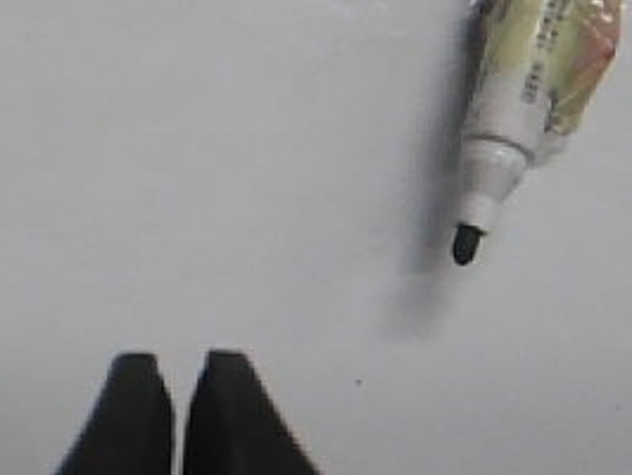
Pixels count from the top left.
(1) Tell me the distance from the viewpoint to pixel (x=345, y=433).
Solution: 0.250 m.
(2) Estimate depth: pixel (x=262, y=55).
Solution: 0.264 m.
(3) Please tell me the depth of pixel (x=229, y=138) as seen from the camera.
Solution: 0.259 m.
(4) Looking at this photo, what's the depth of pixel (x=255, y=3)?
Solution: 0.266 m.
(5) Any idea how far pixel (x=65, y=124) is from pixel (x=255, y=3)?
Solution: 0.052 m.
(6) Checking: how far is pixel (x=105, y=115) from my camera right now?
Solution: 0.256 m.
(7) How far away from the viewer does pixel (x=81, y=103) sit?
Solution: 0.256 m.
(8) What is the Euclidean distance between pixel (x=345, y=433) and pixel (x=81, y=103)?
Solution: 0.090 m.
